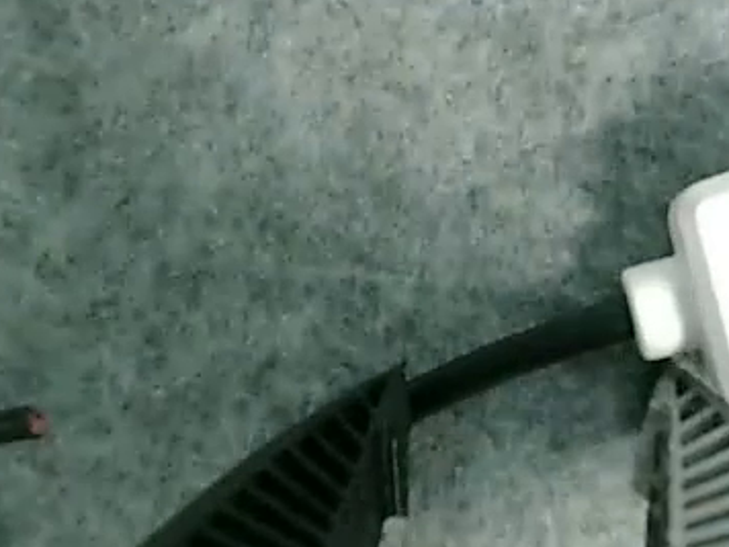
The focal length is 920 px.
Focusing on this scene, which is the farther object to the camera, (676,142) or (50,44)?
(50,44)

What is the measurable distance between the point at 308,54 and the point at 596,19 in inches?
1.94

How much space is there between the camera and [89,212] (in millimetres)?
179

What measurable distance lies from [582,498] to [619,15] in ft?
0.240

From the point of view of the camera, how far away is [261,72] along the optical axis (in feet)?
0.531

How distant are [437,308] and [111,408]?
0.225 ft

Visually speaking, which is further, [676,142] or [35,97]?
[35,97]

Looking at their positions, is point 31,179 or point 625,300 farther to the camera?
point 31,179

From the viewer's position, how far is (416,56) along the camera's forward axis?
0.489 feet

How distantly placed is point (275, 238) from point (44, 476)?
0.068 metres

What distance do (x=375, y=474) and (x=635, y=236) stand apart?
0.052 metres

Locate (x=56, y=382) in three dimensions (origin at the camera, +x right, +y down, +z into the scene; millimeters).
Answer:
(-58, 21, 184)

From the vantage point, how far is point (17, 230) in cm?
18.6

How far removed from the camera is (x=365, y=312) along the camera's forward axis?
15.5 centimetres

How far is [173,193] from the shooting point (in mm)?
171

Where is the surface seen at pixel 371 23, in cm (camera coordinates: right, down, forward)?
(0.1, -4.1, 15.2)

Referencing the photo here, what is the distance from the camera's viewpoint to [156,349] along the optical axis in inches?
6.87

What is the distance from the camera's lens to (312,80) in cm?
15.8

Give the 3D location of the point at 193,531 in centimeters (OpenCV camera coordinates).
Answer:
(-1.8, 2.7, 10.1)

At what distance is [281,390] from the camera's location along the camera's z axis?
6.43 inches

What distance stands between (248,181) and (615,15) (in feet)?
0.223
